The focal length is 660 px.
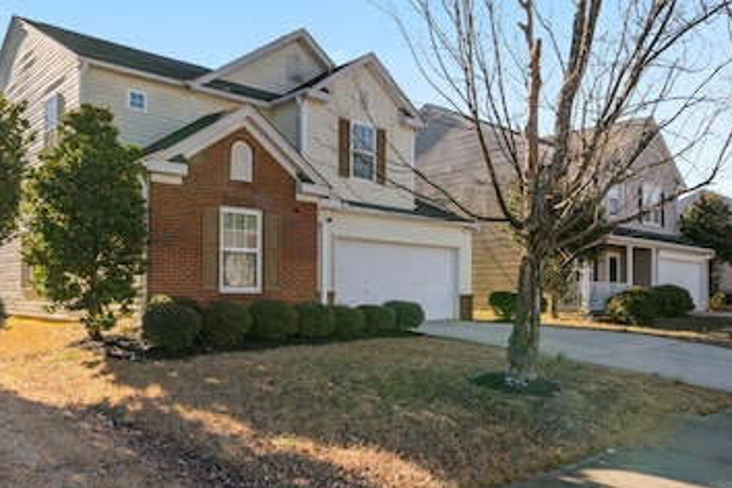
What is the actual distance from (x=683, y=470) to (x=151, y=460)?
15.4 feet

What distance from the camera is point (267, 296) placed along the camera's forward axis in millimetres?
13330

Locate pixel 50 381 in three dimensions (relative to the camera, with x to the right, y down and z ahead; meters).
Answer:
(-4.13, 1.79, 8.44)

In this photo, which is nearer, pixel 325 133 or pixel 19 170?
pixel 19 170

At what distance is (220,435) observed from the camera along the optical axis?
620cm

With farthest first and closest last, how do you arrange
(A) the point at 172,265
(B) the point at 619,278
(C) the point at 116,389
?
(B) the point at 619,278 > (A) the point at 172,265 > (C) the point at 116,389

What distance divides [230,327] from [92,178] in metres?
3.27

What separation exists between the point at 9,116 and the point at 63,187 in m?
1.70

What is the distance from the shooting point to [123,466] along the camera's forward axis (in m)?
5.20

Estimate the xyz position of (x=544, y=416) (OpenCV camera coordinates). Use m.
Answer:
(1.90, 1.85, 7.27)

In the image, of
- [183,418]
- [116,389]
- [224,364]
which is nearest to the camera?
[183,418]

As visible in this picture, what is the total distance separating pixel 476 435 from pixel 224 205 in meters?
7.81

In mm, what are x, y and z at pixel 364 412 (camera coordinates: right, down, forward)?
(-25, 1790, 7085)

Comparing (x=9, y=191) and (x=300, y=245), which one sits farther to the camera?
(x=300, y=245)

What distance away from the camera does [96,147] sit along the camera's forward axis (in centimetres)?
1031

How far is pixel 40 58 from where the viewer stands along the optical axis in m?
15.5

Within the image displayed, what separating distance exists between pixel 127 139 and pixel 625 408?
36.6 ft

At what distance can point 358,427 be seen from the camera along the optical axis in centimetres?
657

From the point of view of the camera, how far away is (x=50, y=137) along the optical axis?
1478 cm

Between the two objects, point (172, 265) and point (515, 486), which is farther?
point (172, 265)

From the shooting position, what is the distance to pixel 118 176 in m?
10.4

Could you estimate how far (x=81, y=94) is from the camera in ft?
44.4

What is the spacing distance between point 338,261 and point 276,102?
445 centimetres
